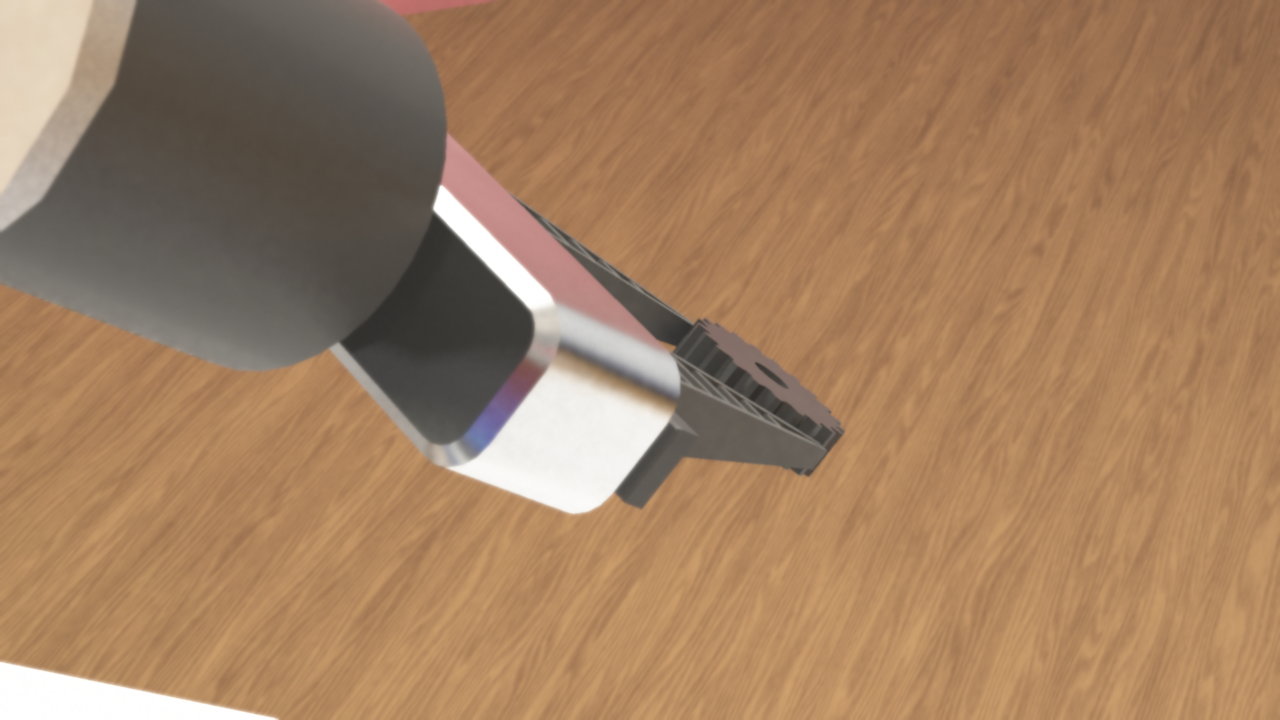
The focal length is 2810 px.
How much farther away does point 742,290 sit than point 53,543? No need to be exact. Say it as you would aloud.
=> Forty-three centimetres.
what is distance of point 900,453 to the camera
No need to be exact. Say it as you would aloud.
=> Two hundred sixty-three centimetres.
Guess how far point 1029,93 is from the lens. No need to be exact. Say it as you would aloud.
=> Three hundred thirty-eight centimetres.
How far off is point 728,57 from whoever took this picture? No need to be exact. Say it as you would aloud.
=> Three hundred forty-eight centimetres.
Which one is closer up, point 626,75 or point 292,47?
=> Point 292,47.
